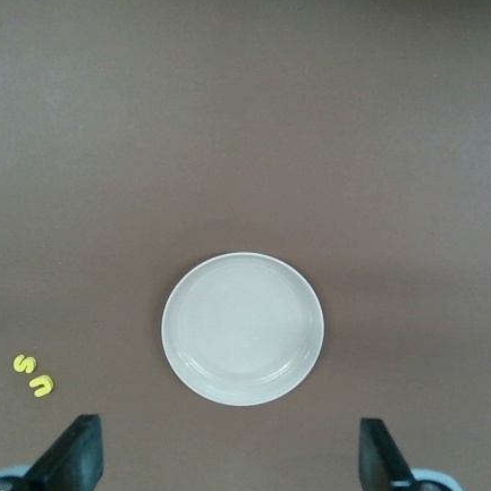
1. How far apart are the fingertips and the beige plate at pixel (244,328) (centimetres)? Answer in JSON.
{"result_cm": 39.5}
